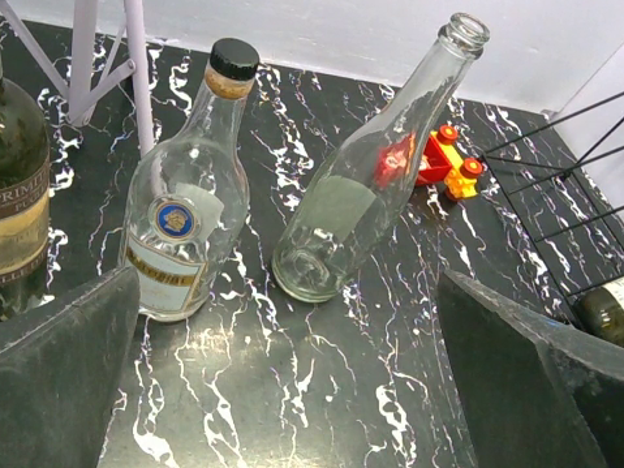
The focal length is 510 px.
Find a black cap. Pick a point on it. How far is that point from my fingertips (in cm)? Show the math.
Where the fingertips would meet: at (287, 281), depth ≈ 14.9 cm
Black cap: at (235, 58), depth ≈ 29.0 cm
Forward = object depth - fingertip depth = 29.0 - 14.9 = 14.1 cm
Right of the fingertips ≈ -3.2 cm
Down from the fingertips ≈ -11.0 cm
Total distance = √(forward² + right² + down²) = √(14.1² + (-3.2)² + (-11.0)²) = 18.2 cm
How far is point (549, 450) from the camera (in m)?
0.09
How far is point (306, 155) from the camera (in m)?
0.66
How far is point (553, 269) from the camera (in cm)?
69.7
